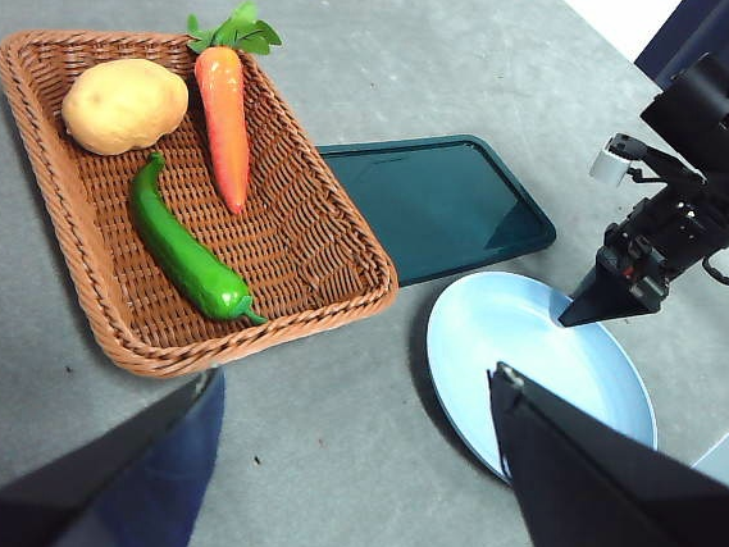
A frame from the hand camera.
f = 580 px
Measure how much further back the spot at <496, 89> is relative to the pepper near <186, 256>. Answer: approximately 39.9 cm
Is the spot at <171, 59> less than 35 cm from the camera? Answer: no
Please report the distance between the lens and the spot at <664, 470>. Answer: approximately 8.5 cm
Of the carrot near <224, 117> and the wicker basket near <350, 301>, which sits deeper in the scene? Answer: the carrot
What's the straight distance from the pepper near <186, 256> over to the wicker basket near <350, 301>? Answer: approximately 11.0 cm
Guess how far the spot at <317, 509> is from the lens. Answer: approximately 35.3 cm
